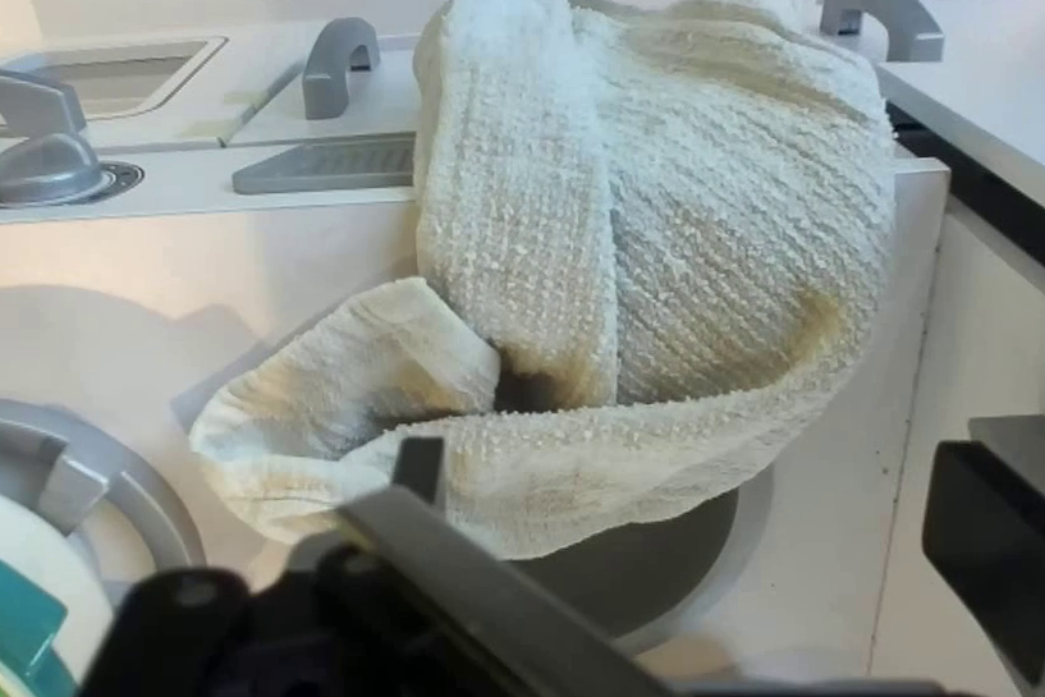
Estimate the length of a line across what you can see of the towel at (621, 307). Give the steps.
Actual size ≈ 13.0 cm
Opposite edges: (416, 193), (816, 415)
Size in pixels = √((816 − 416)² + (415 − 193)²) = 457 px
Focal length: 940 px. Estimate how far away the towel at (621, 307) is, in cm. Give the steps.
Depth = focal length × actual size ÷ size in pixels = 940 × 13.0 ÷ 457 = 26.7 cm
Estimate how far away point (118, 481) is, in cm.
30.8
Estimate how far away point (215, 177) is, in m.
0.32
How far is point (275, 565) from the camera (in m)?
0.34
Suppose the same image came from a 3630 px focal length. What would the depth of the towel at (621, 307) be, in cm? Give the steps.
Depth = focal length × actual size ÷ size in pixels = 3630 × 13.0 ÷ 457 = 103.3 cm
